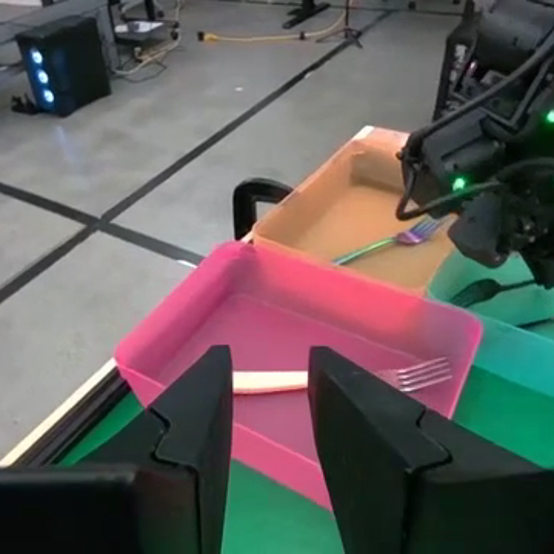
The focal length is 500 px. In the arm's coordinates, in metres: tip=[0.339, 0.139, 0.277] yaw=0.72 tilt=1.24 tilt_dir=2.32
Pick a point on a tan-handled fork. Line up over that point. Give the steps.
Tan-handled fork: at (428, 374)
Where the gripper would land: below the image
Gap right in the image ≈ 0.148 m
Gap up in the image ≈ 0.214 m
Image right, in the arm's axes = (cos(yaw), sin(yaw)) = (cos(0.72), sin(0.72)) = (0.752, 0.659)
Image up, in the arm's axes = (-sin(yaw), cos(yaw)) = (-0.659, 0.752)
Move = gap right · image right + gap up · image up = 0.148 · (0.752, 0.659) + 0.214 · (-0.659, 0.752) = (-0.030, 0.258) m
Goal = tip + move = (0.339, 0.139) + (-0.030, 0.258) = (0.309, 0.397) m
Length of the move = √((-0.030)² + 0.258²) = 0.260 m
Already lined up (within 0.02 m)? 0.260 ≥ 0.02, so no
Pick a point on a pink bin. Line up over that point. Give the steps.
Pink bin: at (271, 305)
Where the gripper would land: below the image
Gap right in the image ≈ 0.019 m
Gap up in the image ≈ 0.320 m
Image right, in the arm's axes = (cos(yaw), sin(yaw)) = (cos(0.72), sin(0.72)) = (0.752, 0.659)
Image up, in the arm's axes = (-sin(yaw), cos(yaw)) = (-0.659, 0.752)
Move = gap right · image right + gap up · image up = 0.019 · (0.752, 0.659) + 0.320 · (-0.659, 0.752) = (-0.197, 0.253) m
Goal = tip + move = (0.339, 0.139) + (-0.197, 0.253) = (0.142, 0.392) m
Length of the move = √((-0.197)² + 0.253²) = 0.321 m
Already lined up (within 0.02 m)? 0.321 ≥ 0.02, so no
